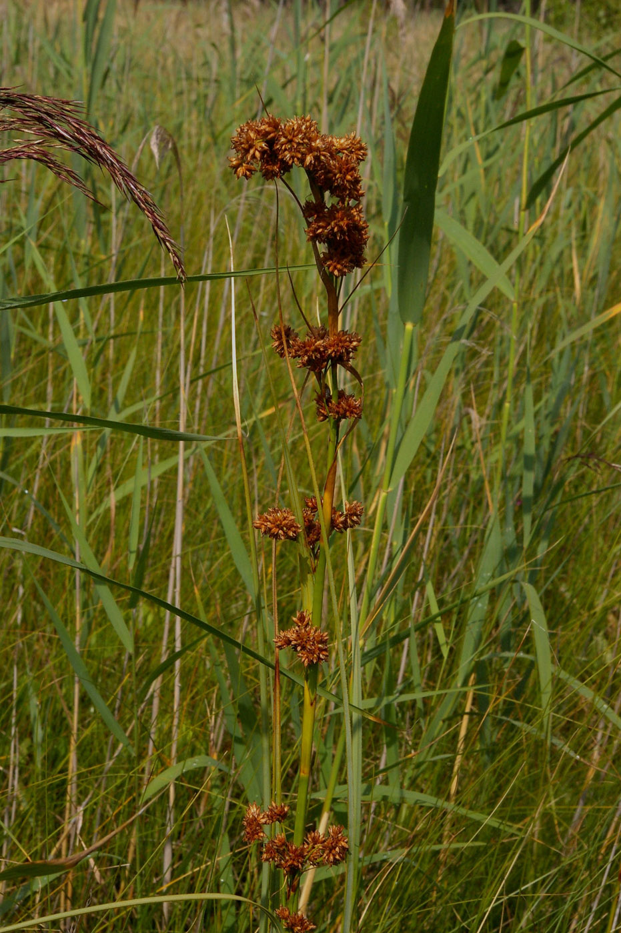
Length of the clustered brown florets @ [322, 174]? roughly 9.2 cm
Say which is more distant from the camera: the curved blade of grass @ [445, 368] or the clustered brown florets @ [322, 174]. the curved blade of grass
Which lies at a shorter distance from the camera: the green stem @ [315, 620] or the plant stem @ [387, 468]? the green stem
